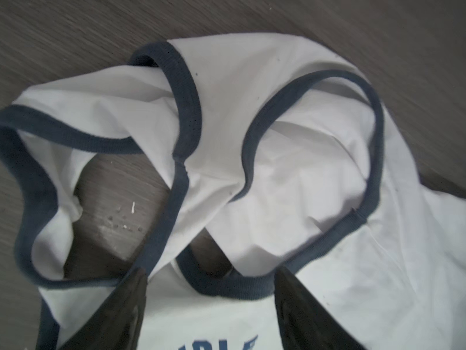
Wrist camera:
Input: How far off is the navy-trimmed strap seen at <235, 286> from the fingertips in each gripper direction?
Output: The fingertips need to go 0.027 metres right, 0.074 metres down and 0.048 metres forward.
